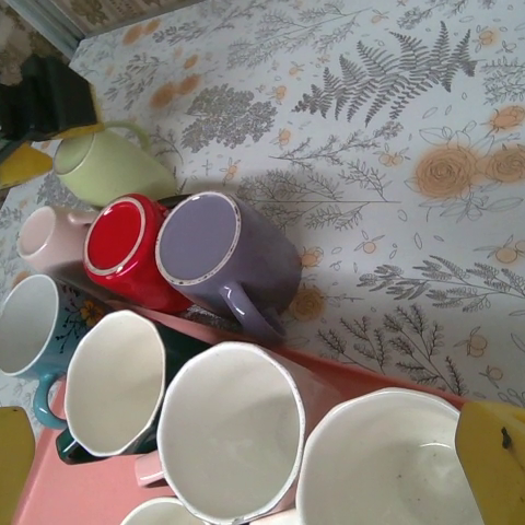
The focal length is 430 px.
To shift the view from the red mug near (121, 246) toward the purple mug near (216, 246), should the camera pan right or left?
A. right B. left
A. right
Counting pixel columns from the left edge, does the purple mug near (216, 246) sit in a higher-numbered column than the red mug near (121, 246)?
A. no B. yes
B. yes
